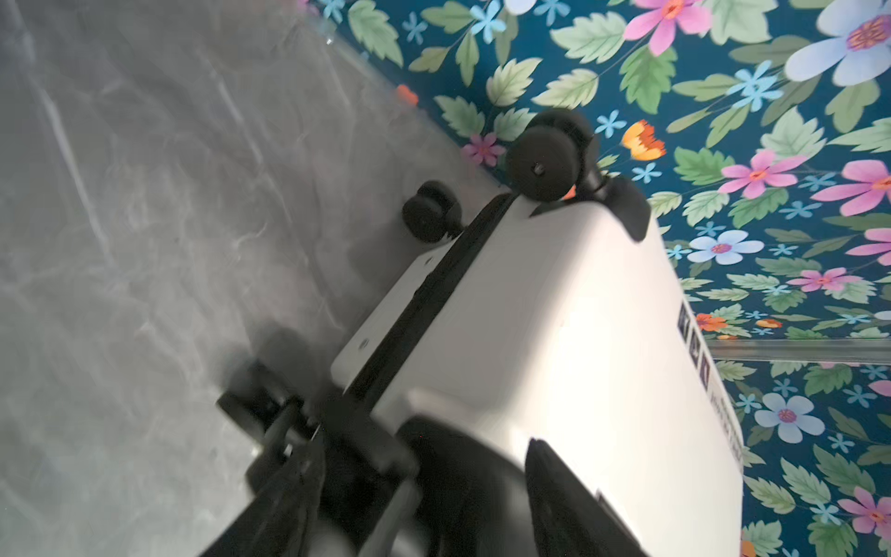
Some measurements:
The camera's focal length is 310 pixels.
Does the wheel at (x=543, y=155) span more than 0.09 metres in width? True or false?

False.

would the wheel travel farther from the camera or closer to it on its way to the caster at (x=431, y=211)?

farther

